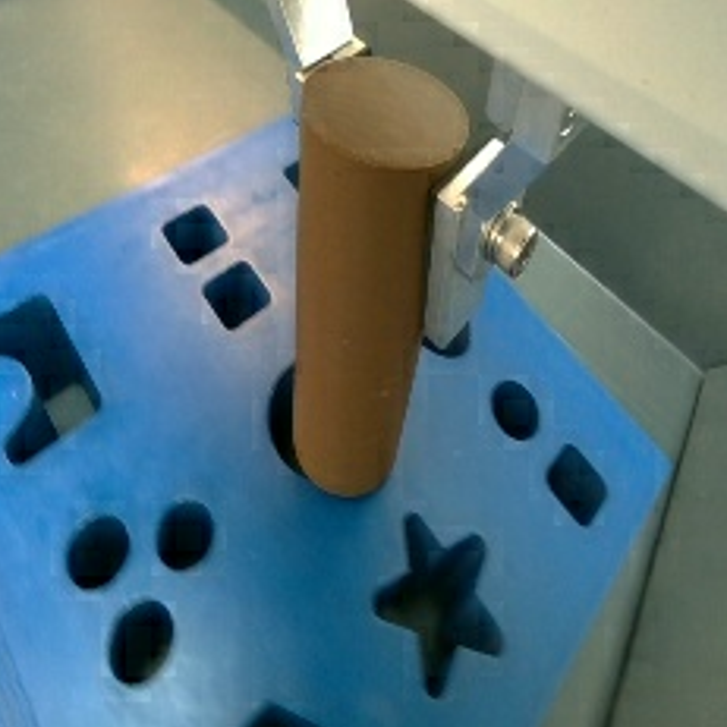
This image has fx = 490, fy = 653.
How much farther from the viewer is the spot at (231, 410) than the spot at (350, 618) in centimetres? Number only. 2.5
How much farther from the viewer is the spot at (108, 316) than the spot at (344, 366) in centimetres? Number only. 6.0
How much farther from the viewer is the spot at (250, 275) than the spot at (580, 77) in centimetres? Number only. 14.9
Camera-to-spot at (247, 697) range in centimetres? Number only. 14.7
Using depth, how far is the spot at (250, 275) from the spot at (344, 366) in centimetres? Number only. 10.2
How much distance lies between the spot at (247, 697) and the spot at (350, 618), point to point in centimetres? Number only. 3.6
